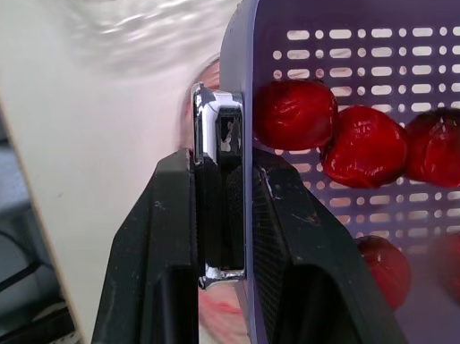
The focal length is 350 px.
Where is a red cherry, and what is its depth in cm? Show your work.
Position in the image: (295, 111)
Edge pixels: (295, 80), (295, 149)
Span in pixels = 149 − 80 = 69 px
Actual span ≈ 2.1 cm
Distance from the camera = focal length × actual span / span in pixels = 350 × 2.1 / 69 = 10.7 cm
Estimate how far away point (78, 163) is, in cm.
23.2
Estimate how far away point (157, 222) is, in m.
0.064
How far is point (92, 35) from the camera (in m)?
0.244
